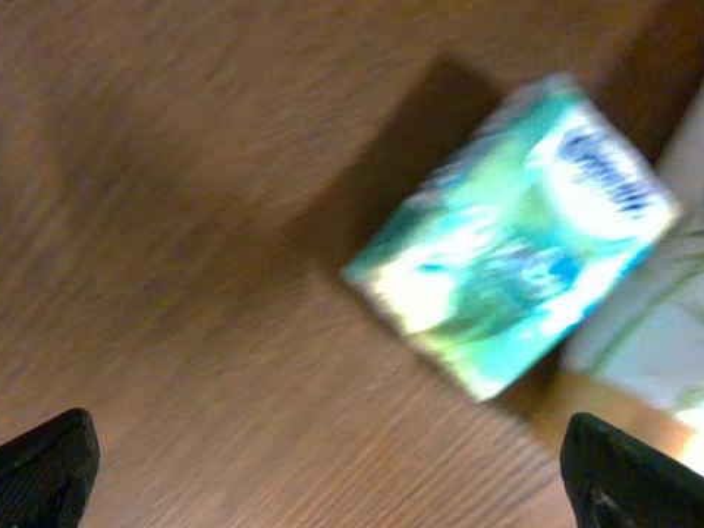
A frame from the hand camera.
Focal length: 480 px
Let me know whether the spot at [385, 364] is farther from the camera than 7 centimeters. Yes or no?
yes

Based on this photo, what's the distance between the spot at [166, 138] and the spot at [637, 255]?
Roughly 13.6 centimeters.

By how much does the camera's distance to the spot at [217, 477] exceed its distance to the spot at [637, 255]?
Around 3.7 centimeters, I think.

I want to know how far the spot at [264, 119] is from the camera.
Approximately 14.5 centimeters.

